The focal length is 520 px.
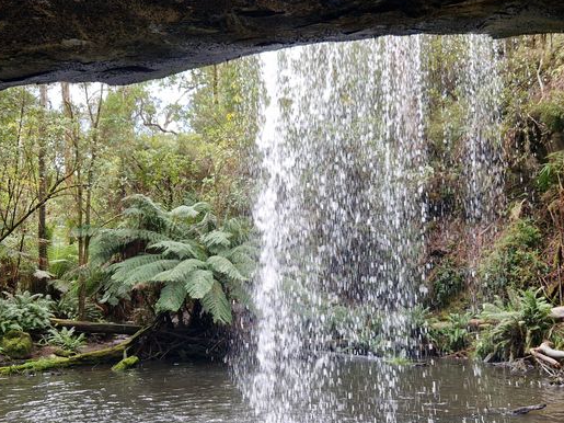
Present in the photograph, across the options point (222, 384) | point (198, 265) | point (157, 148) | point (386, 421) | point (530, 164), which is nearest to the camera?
point (386, 421)

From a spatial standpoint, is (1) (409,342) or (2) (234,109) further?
(2) (234,109)

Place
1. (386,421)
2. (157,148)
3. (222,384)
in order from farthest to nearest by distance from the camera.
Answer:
(157,148) > (222,384) > (386,421)

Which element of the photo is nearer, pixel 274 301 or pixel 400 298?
pixel 274 301

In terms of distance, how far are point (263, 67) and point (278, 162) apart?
2.73 m

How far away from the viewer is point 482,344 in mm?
9301

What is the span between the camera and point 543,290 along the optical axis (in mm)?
10050

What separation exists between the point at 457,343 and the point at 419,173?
4735 mm

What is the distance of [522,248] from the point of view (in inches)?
437

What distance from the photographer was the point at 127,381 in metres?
7.82

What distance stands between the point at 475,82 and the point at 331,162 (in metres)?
4.23

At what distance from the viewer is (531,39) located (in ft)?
41.2

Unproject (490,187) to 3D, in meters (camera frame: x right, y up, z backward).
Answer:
(5.09, 0.54, -12.83)

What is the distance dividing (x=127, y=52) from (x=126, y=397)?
18.5 feet

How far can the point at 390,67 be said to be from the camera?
44.3 ft

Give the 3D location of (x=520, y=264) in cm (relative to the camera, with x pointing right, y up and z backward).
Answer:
(510, -115, -1101)

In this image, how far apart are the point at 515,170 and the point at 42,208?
12.4 m

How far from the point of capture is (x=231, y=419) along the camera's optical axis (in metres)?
5.51

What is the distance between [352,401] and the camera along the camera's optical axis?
6.35 metres

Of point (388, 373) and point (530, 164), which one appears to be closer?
point (388, 373)

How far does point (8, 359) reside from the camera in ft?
31.0

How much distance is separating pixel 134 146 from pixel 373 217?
686 cm

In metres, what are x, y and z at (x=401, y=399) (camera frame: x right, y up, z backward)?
(1.51, -2.38, -6.35)
